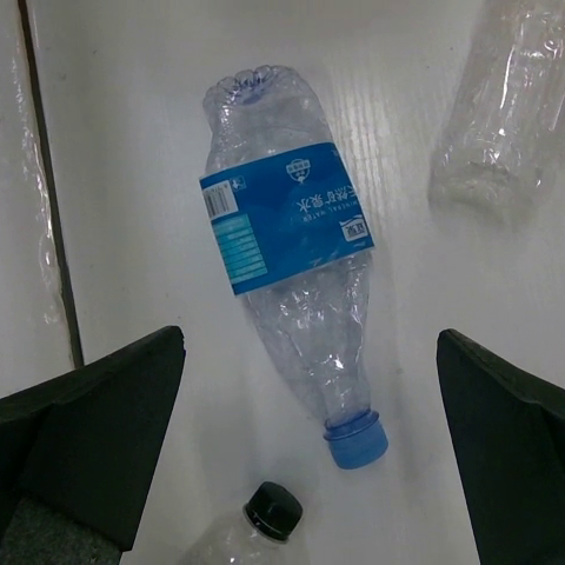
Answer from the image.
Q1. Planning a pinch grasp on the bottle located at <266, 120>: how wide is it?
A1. 0.078 meters or so.

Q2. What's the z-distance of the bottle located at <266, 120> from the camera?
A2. Roughly 0.239 meters.

